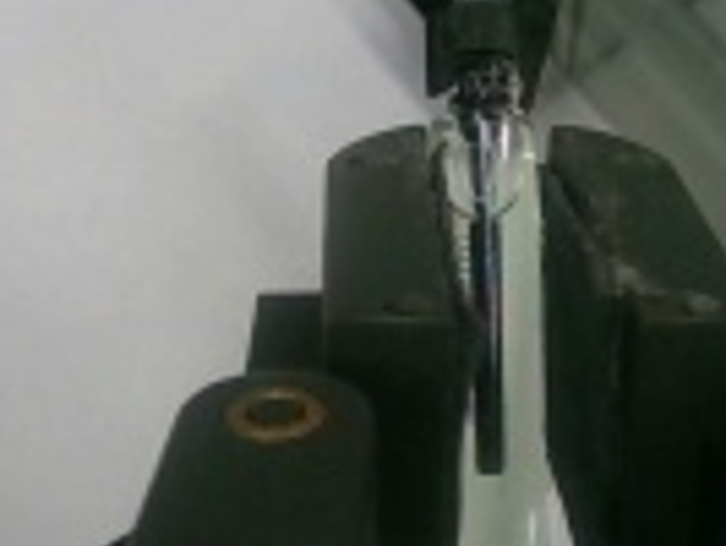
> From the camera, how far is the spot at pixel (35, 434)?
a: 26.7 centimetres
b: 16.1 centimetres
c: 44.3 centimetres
b
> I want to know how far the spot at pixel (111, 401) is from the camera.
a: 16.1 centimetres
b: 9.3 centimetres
a
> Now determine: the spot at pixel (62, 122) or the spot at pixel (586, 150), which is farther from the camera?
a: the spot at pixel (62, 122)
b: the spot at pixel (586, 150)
a
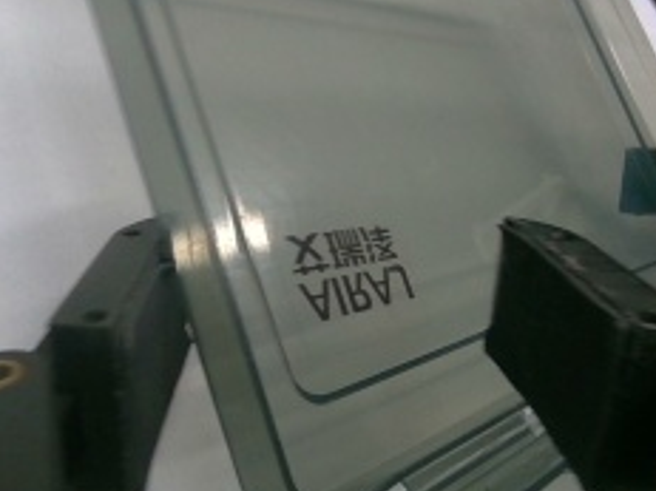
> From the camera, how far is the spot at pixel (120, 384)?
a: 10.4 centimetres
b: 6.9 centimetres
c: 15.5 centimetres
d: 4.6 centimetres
b
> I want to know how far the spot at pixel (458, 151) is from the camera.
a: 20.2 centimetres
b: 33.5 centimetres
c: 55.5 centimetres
a
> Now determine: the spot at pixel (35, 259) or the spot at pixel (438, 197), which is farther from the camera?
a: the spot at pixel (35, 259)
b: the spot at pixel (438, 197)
b
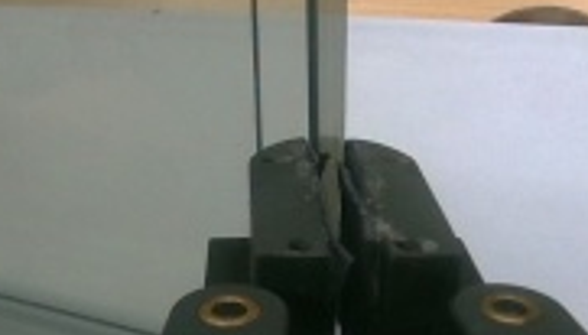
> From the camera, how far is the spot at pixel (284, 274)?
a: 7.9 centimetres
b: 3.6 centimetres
a
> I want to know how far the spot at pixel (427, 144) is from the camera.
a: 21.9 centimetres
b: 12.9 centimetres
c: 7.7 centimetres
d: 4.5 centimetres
a
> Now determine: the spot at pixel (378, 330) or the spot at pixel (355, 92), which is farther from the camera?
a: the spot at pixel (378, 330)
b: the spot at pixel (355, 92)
b
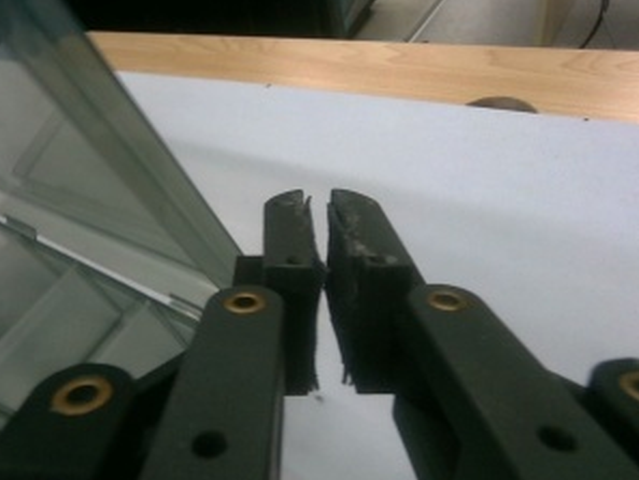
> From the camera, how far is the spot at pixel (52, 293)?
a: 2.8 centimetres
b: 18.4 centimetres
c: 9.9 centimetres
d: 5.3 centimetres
b
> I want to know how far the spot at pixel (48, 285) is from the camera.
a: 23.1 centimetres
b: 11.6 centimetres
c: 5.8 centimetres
a
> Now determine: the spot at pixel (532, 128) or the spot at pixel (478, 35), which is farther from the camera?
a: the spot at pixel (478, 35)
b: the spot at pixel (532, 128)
a
